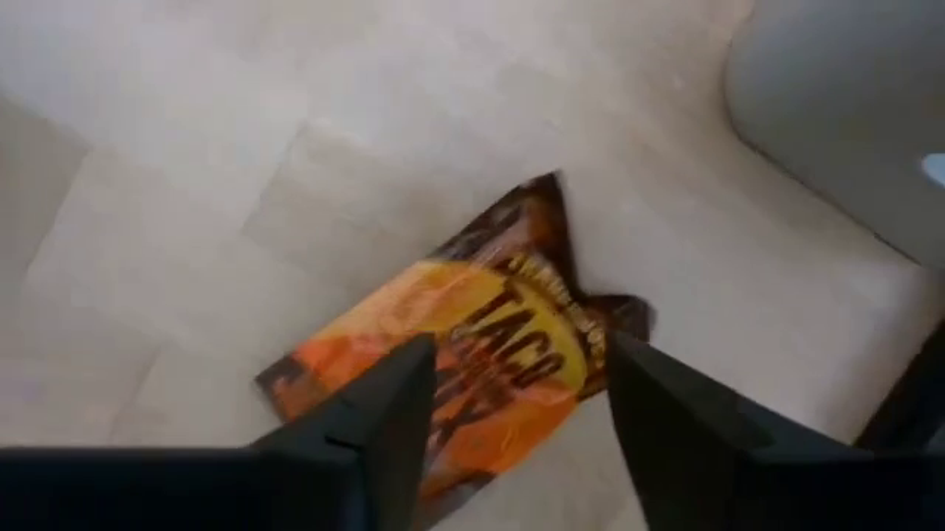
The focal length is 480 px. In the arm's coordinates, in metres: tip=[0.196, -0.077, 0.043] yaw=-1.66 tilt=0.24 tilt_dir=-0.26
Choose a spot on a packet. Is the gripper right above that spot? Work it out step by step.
Packet: pixel (490, 294)
Spot straight below the gripper: (506, 315)
Gap right in the image ≈ -0.005 m
Gap up in the image ≈ 0.006 m
Image right, in the arm's axes = (cos(yaw), sin(yaw)) = (cos(-1.66), sin(-1.66)) = (-0.089, -0.996)
Image up, in the arm's axes = (-sin(yaw), cos(yaw)) = (0.996, -0.089)
Move = gap right × image right + gap up × image up = -0.005 × (-0.089, -0.996) + 0.006 × (0.996, -0.089) = (0.006, 0.004) m
Target = tip + move = (0.196, -0.077) + (0.006, 0.004) = (0.202, -0.073) m
Distance to move = √(0.006² + 0.004²) = 0.007 m
Lined up (within 0.02 m)? 0.007 < 0.02, so yes
